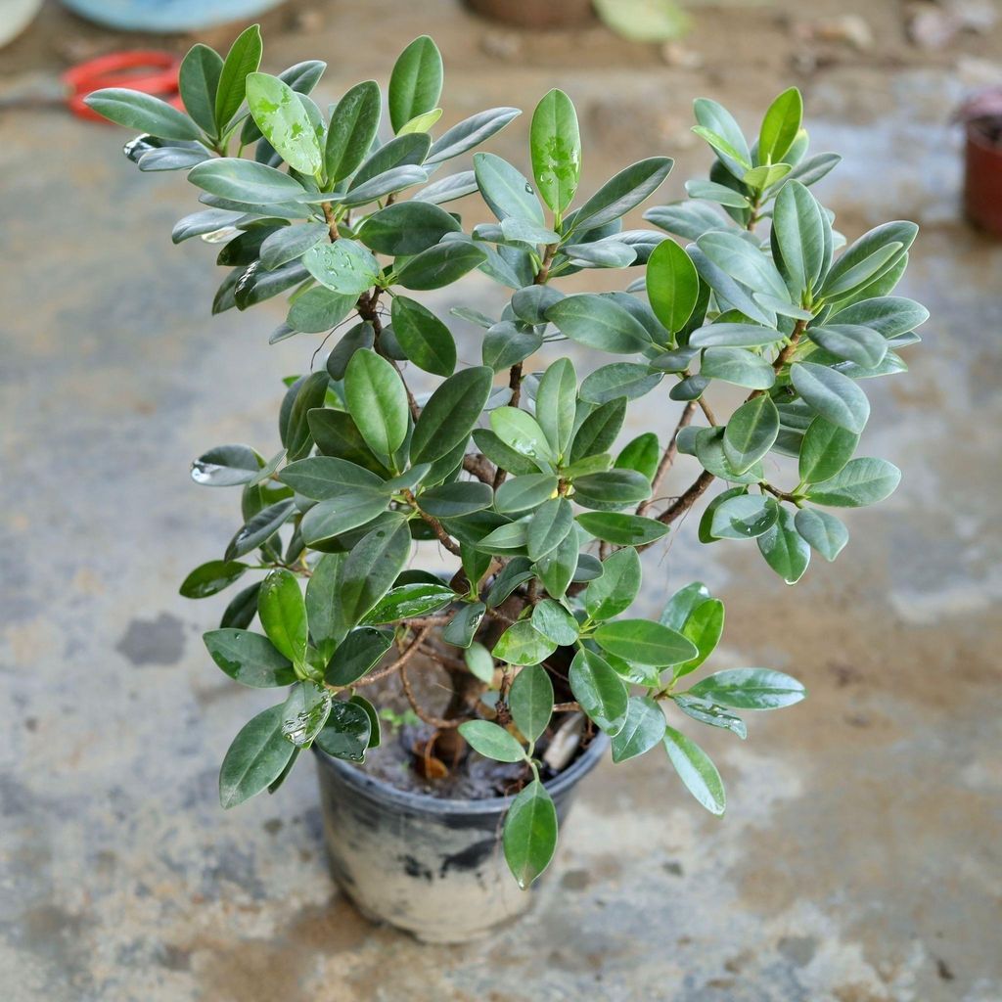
Q: What gripper opening do I need for the branch at (668, 456)? Reply in plain English.
A: Probably around 0.7 centimetres.
Q: What's the real length of the glossy leaf at (555, 150), longest dimension? Reply in plain English.
A: My estimate is 6.9 centimetres.
Q: I'm curious how long the pot rim is. Reply in plain English.
A: Roughly 18.9 centimetres.
Q: How far apart are the glossy leaf at (555, 150) and the plastic nursery pot at (428, 850) in real space, point to point? Reply in plain English.
A: Roughly 52.8 centimetres in a straight line.
